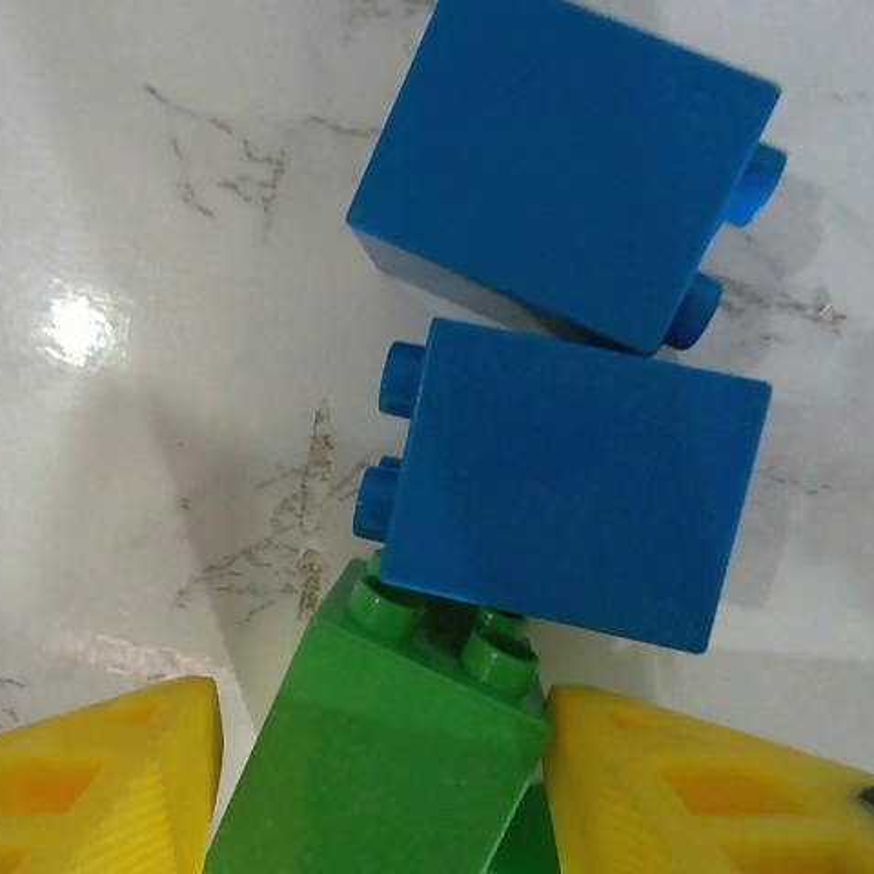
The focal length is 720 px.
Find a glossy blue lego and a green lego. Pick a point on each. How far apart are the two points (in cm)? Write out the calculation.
Glossy blue lego: at (569, 483), depth ≈ 8.0 cm
Green lego: at (394, 760), depth ≈ 8.2 cm
Offset across the image ≈ 3.7 cm
Depth offset = 8.2 - 8.0 = 0.2 cm
Total distance = √(offset across the image² + depth offset²) = √(3.7² + 0.2²) = 3.7 cm
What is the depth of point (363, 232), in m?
0.082
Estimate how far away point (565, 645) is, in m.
0.113
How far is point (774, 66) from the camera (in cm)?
10.4
